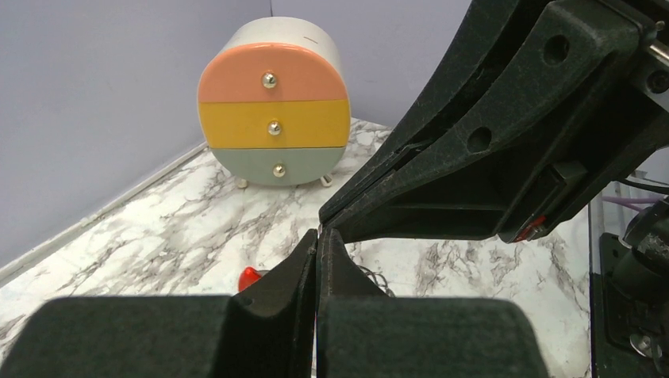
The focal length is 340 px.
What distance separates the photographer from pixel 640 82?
94mm

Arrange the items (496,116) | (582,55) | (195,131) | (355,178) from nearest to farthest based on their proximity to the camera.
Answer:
(582,55) → (496,116) → (355,178) → (195,131)

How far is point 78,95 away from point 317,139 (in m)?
0.362

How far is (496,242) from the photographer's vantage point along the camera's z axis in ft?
1.713

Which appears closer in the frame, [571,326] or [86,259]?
[571,326]

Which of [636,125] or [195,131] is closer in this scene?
[636,125]

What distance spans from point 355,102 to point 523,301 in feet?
1.922

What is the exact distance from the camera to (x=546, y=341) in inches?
15.79

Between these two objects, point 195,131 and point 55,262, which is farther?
point 195,131

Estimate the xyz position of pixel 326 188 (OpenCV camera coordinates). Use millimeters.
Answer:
(-14, -1, 623)

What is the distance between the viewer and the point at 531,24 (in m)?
0.107

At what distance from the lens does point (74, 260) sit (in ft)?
1.639

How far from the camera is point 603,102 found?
11.0 cm

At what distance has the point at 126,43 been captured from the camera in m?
0.553

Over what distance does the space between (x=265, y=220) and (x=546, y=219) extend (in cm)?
46.6

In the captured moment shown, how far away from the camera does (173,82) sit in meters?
0.650

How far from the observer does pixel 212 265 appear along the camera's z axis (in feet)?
1.611

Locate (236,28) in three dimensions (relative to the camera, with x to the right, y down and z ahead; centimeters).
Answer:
(-21.2, -34.5, 74.3)

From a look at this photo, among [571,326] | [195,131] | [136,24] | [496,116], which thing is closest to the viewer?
[496,116]

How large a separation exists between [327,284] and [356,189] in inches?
2.70

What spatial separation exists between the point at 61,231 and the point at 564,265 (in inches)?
30.38

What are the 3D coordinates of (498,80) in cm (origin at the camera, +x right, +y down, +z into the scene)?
(5.2, -3.4, 10.7)

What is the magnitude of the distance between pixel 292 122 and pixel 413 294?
0.302 metres
